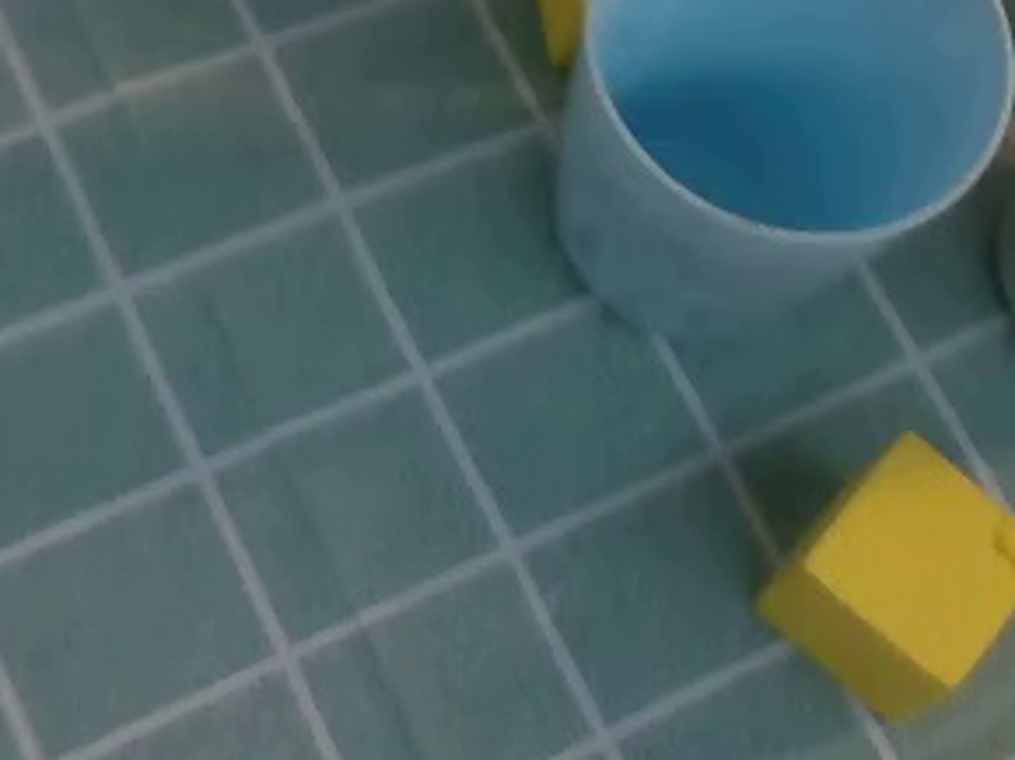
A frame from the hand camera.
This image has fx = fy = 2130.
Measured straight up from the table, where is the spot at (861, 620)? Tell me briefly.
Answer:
Its height is 3.3 cm.
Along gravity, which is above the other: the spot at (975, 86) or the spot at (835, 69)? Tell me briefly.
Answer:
It's the spot at (975, 86).
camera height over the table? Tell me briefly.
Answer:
The camera is at 39.8 cm.
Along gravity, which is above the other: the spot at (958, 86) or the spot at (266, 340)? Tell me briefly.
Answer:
The spot at (958, 86) is higher.
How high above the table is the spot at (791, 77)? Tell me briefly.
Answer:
It's 3.4 cm up.
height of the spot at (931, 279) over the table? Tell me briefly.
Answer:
It's 0.0 cm up.
